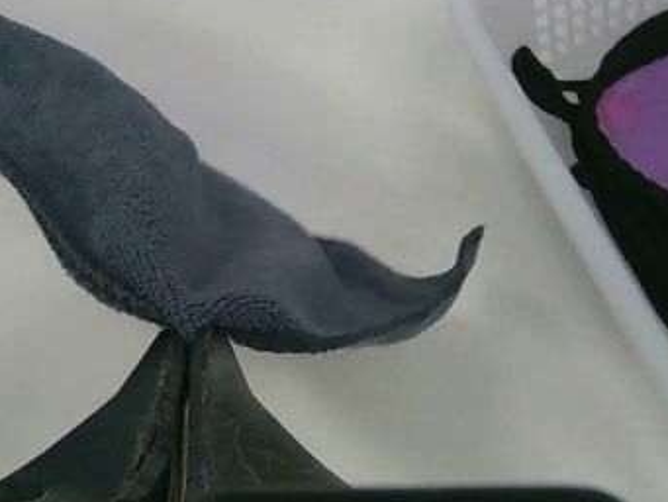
Compare the point at column 518, row 424 with the cloth at column 63, row 165: which one is closer to the camera?
1) the cloth at column 63, row 165
2) the point at column 518, row 424
=> 1) the cloth at column 63, row 165
Compare the point at column 128, row 277 with the point at column 14, row 238: which one is closer to the camera?
1) the point at column 128, row 277
2) the point at column 14, row 238
=> 1) the point at column 128, row 277
Compare the point at column 322, row 85 with the point at column 571, row 342: which one is closer to the camera?
1) the point at column 571, row 342
2) the point at column 322, row 85
=> 1) the point at column 571, row 342
Compare the point at column 429, row 59 with the point at column 175, row 210: which one is closer to the camera?
1) the point at column 175, row 210
2) the point at column 429, row 59
=> 1) the point at column 175, row 210
Can you estimate how far the cloth at column 63, row 165 is from the point at column 175, row 210?
1) 3.0cm
2) 0.9cm
3) 5.4cm
4) 1.7cm
=> 1) 3.0cm
What's the straight distance from the point at column 518, row 424 over to the point at column 14, row 238?
1) 34.4cm
2) 17.6cm
=> 1) 34.4cm
